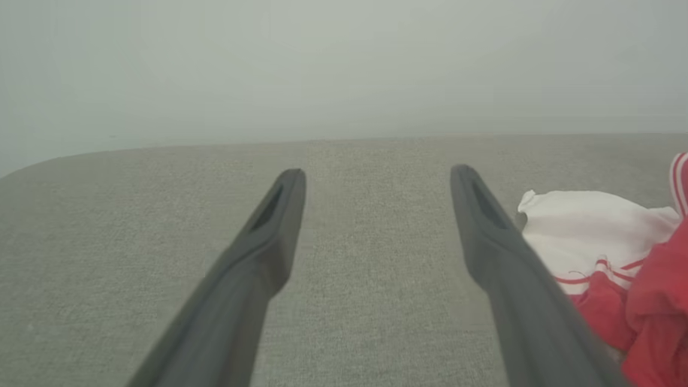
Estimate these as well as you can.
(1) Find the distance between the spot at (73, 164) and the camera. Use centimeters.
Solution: Maybe 46.3 cm.
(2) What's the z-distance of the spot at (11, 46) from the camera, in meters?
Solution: Maybe 0.584 m.
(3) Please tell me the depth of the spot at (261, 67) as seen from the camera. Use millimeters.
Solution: Its depth is about 599 mm.
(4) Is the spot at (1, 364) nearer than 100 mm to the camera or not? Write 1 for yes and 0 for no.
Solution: 0
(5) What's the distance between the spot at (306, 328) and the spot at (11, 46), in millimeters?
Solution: They're about 664 mm apart.
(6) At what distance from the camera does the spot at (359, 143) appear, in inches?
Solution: Estimated at 18.5 in.
